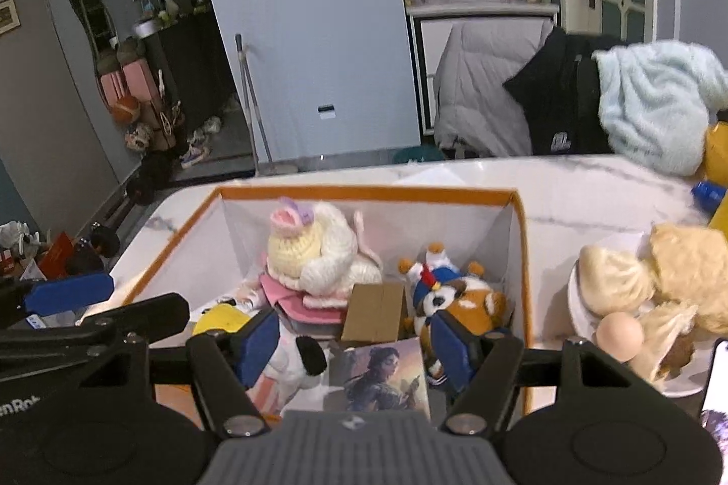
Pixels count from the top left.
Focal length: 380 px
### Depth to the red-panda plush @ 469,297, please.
261mm

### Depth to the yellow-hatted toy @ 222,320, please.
262mm

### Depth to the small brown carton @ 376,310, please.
294mm

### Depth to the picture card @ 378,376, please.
246mm

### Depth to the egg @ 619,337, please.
240mm

